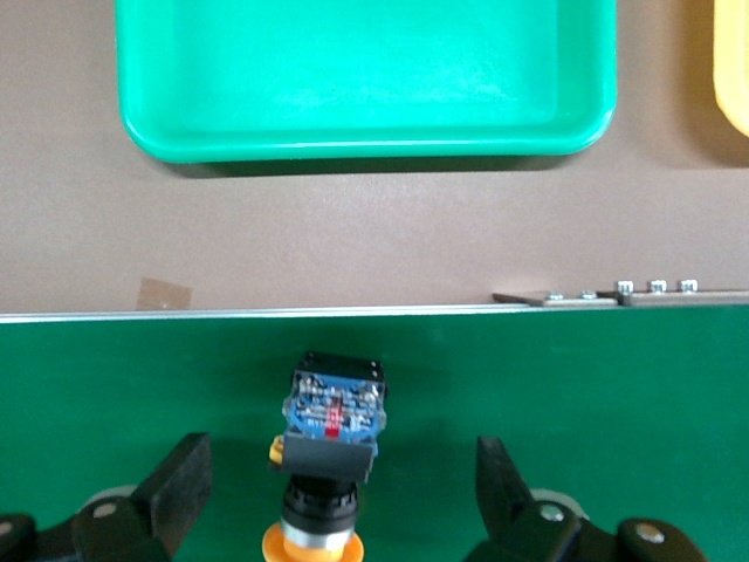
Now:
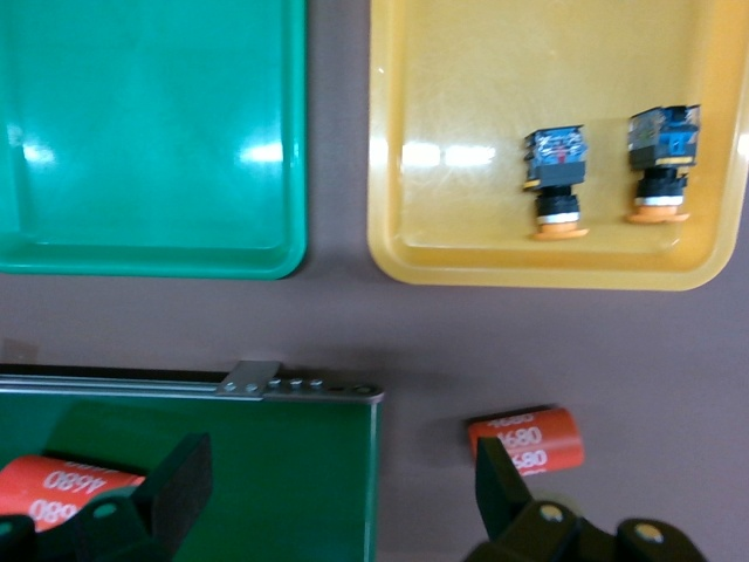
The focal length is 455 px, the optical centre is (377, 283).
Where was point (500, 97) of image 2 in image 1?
out of view
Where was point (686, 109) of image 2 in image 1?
out of view
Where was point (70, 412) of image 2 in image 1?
[306, 347]
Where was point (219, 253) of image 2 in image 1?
[476, 129]
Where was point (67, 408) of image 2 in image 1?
[301, 339]
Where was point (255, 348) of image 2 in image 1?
[516, 273]
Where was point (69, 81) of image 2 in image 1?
out of view
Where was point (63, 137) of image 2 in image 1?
out of view
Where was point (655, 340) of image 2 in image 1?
out of view
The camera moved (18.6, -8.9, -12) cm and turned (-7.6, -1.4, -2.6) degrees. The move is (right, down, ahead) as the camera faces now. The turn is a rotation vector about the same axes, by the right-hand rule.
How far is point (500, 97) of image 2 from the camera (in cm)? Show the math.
Same point in image 1: out of view, so can't triangulate
Estimated depth ≈ 33.5 cm
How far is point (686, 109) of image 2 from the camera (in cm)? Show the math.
Same point in image 1: out of view, so can't triangulate
Estimated depth ≈ 30.4 cm
